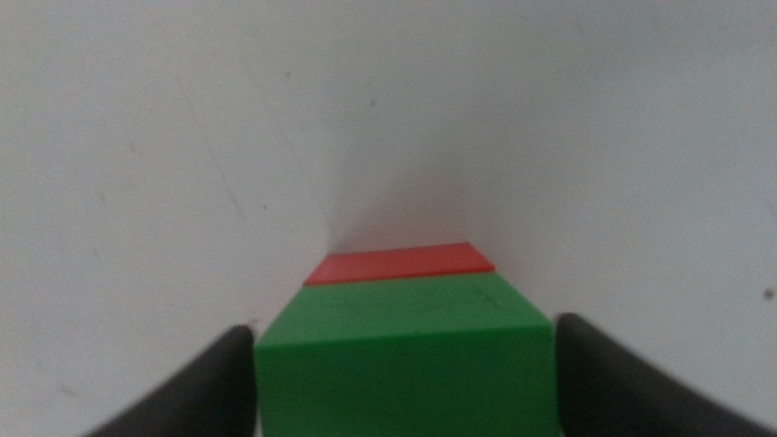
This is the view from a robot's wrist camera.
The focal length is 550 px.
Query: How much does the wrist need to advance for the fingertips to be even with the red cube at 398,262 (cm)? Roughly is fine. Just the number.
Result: 6
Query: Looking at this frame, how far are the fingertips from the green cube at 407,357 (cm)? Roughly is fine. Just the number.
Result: 2
